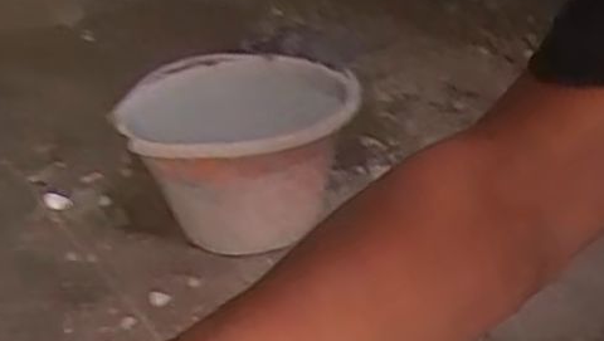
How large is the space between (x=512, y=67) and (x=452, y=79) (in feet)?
0.560

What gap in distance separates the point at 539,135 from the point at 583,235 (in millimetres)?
54

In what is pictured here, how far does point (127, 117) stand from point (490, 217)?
681 mm

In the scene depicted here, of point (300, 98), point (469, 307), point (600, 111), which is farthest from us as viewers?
point (300, 98)

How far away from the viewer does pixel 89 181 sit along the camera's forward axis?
1.082m

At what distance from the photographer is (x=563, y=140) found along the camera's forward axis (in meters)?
0.299

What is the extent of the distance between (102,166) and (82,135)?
6.3 cm

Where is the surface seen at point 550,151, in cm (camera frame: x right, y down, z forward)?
(9.8, -0.7, 30.2)

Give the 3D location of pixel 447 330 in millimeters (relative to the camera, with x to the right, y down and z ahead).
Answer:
(60, 66, 318)

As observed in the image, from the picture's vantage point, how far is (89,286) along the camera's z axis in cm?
86.7

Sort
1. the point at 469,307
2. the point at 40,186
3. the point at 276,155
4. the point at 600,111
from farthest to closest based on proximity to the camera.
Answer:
the point at 40,186, the point at 276,155, the point at 469,307, the point at 600,111

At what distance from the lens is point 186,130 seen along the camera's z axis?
926mm

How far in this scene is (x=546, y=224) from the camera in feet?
1.039

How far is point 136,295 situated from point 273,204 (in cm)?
17.2

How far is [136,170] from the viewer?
1091 millimetres

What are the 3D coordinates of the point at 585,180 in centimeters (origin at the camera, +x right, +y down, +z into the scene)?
(11.4, 0.4, 30.9)

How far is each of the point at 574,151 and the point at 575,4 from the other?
6.5 cm

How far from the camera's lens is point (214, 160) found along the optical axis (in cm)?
76.6

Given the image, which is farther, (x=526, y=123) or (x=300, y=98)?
(x=300, y=98)

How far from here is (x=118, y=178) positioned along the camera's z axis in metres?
1.125

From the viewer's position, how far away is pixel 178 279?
0.825m

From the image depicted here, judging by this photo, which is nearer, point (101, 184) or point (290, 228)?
point (290, 228)

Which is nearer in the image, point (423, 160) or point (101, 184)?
point (423, 160)
